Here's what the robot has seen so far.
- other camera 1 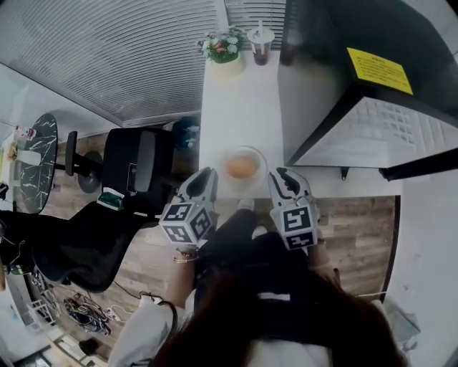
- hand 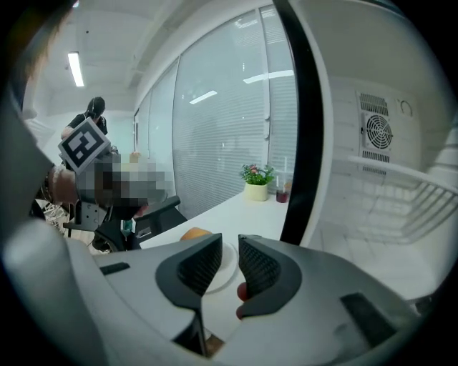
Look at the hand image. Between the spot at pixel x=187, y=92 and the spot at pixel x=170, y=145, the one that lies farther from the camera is the spot at pixel x=170, y=145.
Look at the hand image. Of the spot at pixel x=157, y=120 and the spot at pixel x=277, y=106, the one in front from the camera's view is the spot at pixel x=277, y=106.
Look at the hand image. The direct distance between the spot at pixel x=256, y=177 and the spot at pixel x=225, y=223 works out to 28 cm.
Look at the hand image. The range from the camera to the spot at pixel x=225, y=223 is 33 cm.
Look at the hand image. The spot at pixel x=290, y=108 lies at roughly 45 cm from the camera.
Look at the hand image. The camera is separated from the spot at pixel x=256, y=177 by 51 cm.
